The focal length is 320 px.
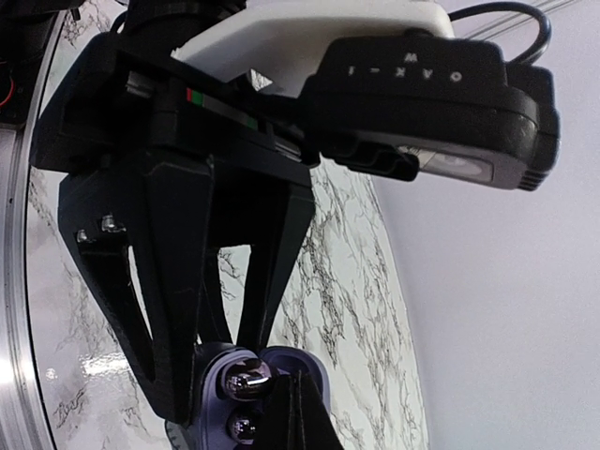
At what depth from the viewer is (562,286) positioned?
0.501m

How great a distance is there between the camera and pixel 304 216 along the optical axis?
0.115 m

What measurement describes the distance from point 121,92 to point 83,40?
1.202 feet

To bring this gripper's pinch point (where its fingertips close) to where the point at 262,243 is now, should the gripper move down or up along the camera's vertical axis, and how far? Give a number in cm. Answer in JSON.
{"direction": "up", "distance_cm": 4.5}

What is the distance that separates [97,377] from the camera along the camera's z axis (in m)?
0.217

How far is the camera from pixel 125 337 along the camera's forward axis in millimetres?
88

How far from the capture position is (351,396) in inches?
17.92

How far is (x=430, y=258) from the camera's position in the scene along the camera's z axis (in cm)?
70.1

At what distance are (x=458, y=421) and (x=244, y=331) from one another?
78.5cm

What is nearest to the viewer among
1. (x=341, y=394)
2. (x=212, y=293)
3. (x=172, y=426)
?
(x=172, y=426)

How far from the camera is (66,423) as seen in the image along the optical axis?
0.180m

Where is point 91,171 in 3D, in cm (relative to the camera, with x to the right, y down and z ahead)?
(-5.5, -1.4, 7.7)

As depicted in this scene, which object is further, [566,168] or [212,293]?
[566,168]

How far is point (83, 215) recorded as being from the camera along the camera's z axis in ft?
0.265

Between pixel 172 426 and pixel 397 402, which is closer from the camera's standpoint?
pixel 172 426

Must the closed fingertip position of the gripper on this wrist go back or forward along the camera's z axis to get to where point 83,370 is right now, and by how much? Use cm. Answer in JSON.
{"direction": "forward", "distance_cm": 11.7}

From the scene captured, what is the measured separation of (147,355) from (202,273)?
0.121ft

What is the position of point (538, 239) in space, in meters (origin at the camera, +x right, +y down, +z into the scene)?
(0.519, 0.035, 0.544)

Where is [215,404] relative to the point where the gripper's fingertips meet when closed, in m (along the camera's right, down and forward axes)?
(-0.024, 0.001, -0.011)

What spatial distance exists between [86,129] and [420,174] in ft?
2.491

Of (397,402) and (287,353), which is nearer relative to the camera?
(287,353)

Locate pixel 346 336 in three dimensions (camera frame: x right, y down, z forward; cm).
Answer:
(8.8, 18.3, 49.7)

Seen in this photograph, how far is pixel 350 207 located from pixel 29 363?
58.3 cm

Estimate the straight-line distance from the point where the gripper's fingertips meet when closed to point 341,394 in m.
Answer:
0.412

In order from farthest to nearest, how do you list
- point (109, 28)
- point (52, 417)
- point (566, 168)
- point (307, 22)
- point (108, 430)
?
point (566, 168), point (109, 28), point (108, 430), point (52, 417), point (307, 22)

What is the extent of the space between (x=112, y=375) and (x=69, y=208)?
214 mm

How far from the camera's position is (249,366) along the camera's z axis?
9.1cm
